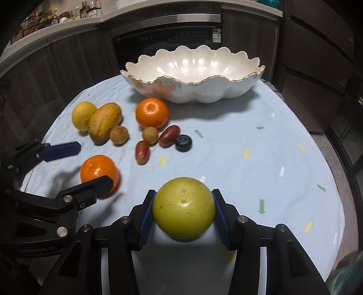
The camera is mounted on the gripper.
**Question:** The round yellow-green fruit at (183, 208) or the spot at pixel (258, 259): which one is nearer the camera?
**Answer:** the spot at pixel (258, 259)

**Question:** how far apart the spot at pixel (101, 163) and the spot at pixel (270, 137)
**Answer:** approx. 20.7 centimetres

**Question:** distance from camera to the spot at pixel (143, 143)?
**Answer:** approx. 16.0 centimetres

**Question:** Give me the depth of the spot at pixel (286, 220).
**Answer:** approx. 9.7 centimetres

